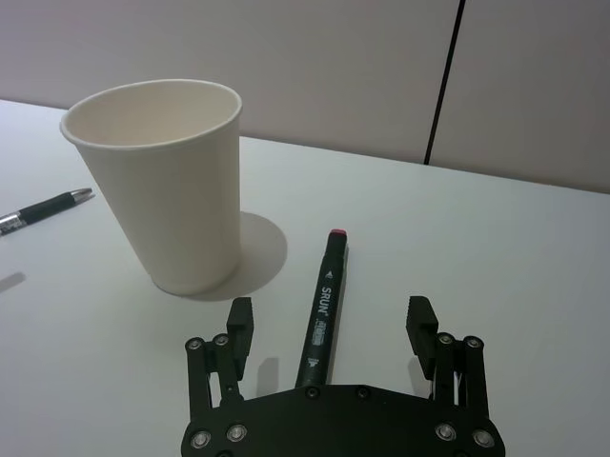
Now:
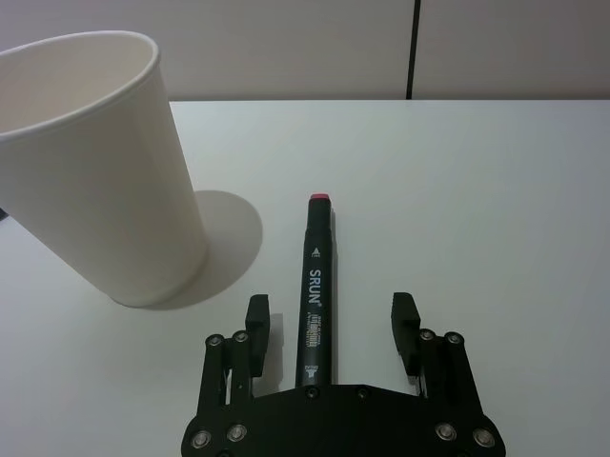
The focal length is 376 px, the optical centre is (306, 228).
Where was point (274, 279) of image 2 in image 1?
[291, 290]
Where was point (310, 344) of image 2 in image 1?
[314, 342]
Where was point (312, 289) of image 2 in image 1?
[322, 302]
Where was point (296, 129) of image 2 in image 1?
[326, 174]
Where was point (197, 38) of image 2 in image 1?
[256, 88]
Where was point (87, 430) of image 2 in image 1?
[124, 382]
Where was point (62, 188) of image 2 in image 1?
[156, 188]
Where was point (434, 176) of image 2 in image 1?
[437, 230]
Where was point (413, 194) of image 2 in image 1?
[417, 242]
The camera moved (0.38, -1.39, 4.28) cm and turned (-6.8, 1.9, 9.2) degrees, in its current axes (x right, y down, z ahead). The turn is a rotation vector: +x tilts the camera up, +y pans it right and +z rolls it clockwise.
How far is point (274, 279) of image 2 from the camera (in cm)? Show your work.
Same point in image 1: (291, 290)
Lens distortion: small
With the camera's turn undone = (291, 290) rotated by (6.8, -1.9, -9.2) degrees = (285, 248)
Parallax in y = 248 - 279 = -31 px
Pixels from centre = 248 - 228 = 20 px
Depth = (focal length * move down - pixels from centre * move ahead) / parallax = (376 * (-1.39) - 20 * 4.28) / (-31) = (-522.64 - 85.6) / (-31) = -608.24 / (-31) = 19.6 cm
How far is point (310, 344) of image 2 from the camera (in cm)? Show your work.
Same point in image 1: (314, 342)
Lens distortion: small
With the camera's turn undone = (314, 342) rotated by (6.8, -1.9, -9.2) degrees = (316, 293)
Parallax in y = 293 - 344 = -51 px
Pixels from centre = 293 - 228 = 65 px
Depth = (focal length * move down - pixels from centre * move ahead) / parallax = (376 * (-1.39) - 65 * 4.28) / (-51) = (-522.64 - 278.2) / (-51) = -800.84 / (-51) = 15.7 cm
